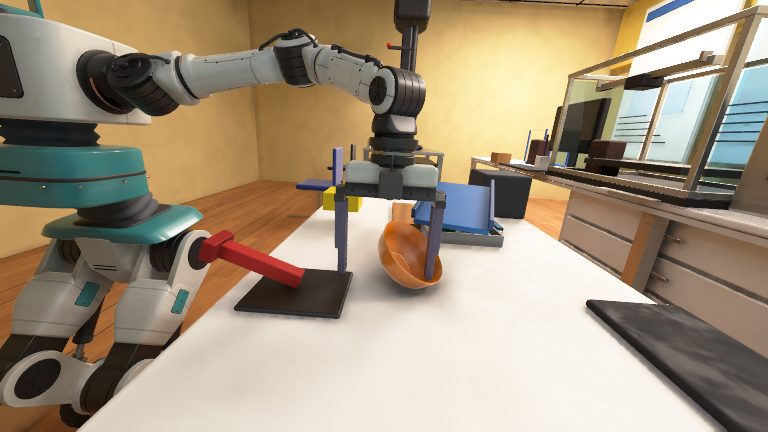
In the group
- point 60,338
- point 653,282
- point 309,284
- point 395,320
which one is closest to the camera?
point 395,320

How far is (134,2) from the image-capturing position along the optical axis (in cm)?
275.7

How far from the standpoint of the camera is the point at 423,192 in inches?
14.93

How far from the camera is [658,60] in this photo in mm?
3657

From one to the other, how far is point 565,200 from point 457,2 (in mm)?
4172

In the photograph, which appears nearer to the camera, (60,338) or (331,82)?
(331,82)

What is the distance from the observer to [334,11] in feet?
15.474

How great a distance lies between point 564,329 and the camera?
0.358m

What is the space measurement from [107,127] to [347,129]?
339.5 centimetres

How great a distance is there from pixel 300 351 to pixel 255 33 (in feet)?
20.078

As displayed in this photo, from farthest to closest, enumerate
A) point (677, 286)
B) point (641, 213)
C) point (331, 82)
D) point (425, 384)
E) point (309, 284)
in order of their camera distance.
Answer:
point (641, 213), point (677, 286), point (331, 82), point (309, 284), point (425, 384)

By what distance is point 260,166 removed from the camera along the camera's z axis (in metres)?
5.518

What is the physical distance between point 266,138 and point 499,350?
5861 mm

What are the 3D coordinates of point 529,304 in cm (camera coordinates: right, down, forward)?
(22.0, 13.4, 41.0)

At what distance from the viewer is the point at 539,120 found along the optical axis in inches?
199.40

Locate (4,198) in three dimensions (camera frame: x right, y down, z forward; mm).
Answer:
(-742, -34, 530)

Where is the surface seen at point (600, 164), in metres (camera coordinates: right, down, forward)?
(1.454, -0.346, 1.819)

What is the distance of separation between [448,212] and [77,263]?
98.0 cm

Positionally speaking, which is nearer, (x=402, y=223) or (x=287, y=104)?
(x=402, y=223)

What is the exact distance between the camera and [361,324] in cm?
34.3

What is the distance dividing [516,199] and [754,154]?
1078mm

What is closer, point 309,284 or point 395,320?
point 395,320

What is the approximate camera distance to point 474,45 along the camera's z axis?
4.772 metres
